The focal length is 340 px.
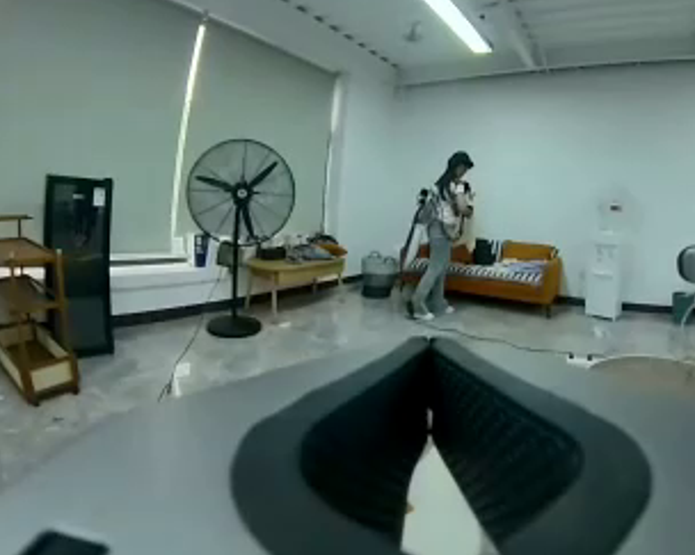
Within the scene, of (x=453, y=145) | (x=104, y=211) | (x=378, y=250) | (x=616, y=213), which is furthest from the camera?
(x=378, y=250)

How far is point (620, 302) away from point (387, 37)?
12.798 ft

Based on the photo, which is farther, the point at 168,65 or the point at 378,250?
the point at 378,250

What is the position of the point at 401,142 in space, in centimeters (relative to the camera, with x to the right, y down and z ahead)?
(70.2, -182.4, 441.7)

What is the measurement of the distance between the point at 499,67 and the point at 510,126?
0.76m

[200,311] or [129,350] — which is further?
[200,311]

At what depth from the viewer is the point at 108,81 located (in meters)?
2.17

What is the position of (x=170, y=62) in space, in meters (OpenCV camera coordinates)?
(-1.579, -1.669, 2.446)

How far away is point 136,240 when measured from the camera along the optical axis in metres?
2.72

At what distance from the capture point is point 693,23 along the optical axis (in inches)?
61.54

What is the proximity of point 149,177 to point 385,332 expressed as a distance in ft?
7.49

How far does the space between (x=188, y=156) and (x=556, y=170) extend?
3746mm

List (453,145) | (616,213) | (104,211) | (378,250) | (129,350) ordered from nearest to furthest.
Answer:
(104,211) < (129,350) < (616,213) < (453,145) < (378,250)

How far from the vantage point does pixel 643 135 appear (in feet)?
8.41

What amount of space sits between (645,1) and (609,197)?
6.533 ft

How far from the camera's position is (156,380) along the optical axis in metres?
1.98

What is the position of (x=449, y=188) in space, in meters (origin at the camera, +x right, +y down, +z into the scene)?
(0.912, -0.785, 2.951)

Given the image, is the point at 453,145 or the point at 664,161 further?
the point at 453,145

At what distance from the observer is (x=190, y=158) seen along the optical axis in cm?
284.8

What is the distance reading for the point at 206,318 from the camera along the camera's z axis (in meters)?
2.98

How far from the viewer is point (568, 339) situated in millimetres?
2538

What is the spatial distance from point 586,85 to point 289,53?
3412 mm

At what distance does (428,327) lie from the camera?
299.3cm
